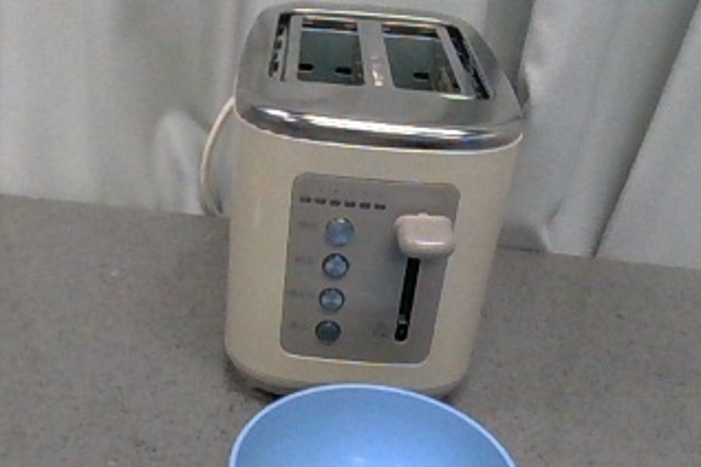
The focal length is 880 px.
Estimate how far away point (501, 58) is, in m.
0.660
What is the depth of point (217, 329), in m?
0.602
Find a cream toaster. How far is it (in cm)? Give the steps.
Pixel: (378, 117)
Opposite edges: (230, 196), (503, 203)
Size in the image = sqrt((503 - 230)^2 + (203 - 196)^2) = 273 px
Physical size ≈ 14.4 cm
Distance from the camera = focal length * physical size / size in the image = 880 * 14.4 / 273 = 46.4 cm
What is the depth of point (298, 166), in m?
0.443
